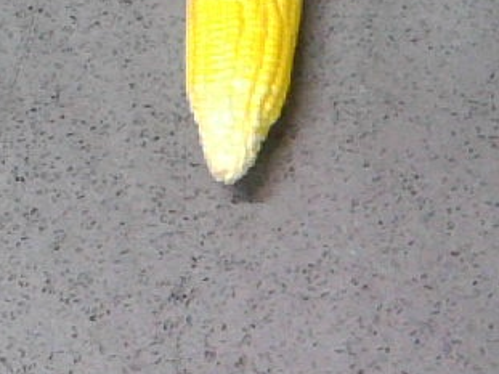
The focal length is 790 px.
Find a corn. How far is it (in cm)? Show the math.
Pixel: (244, 4)
Edges: (187, 13), (300, 20)
Span in pixels = √((300 - 187)² + (20 - 13)²) = 113 px
Physical span ≈ 4.7 cm
Depth = focal length · physical span / span in pixels = 790 · 4.7 / 113 = 32.9 cm
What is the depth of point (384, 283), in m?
0.291
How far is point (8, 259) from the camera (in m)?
0.301
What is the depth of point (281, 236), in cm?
30.3
